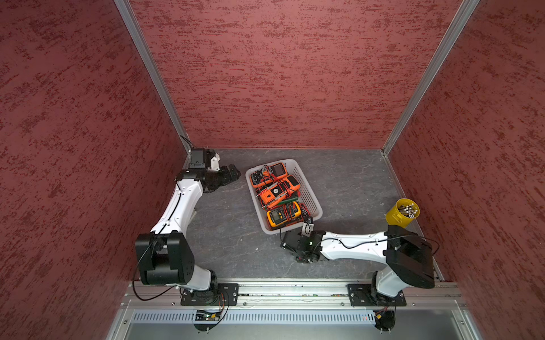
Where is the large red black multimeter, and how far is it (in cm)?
(298, 212), 87.4 cm
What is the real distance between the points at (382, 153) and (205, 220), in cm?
107.1
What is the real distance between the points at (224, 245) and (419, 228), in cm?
91.1
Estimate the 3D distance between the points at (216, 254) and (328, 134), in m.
0.85
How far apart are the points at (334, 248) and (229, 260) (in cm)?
48.0
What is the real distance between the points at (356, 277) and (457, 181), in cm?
53.2
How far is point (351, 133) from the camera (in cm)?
118.4
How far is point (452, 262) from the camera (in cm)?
79.9
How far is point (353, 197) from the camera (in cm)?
103.7
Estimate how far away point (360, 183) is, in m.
1.08
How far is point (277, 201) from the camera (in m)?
0.87
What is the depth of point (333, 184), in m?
1.08
